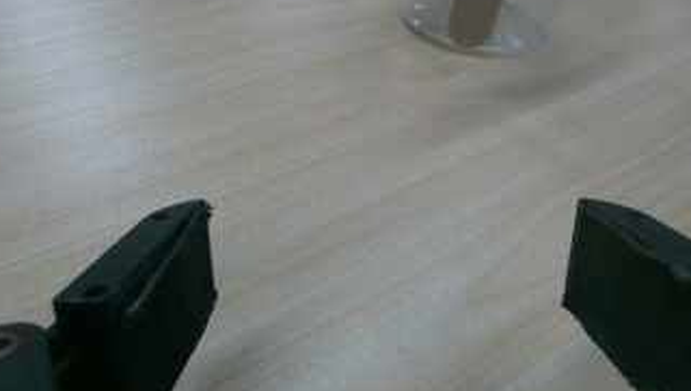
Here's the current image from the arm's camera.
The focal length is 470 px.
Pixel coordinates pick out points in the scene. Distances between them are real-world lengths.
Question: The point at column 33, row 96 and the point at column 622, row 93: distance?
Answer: 24.2 cm

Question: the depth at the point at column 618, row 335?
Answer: 7.9 cm

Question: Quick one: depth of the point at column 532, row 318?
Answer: 12.3 cm

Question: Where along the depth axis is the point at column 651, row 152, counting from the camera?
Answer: 18.0 cm

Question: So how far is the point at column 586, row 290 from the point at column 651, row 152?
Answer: 12.3 cm

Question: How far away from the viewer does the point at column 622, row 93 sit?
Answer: 21.0 cm

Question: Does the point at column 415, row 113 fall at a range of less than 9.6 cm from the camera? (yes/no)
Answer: no

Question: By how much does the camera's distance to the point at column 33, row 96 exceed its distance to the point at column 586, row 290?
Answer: 8.0 cm

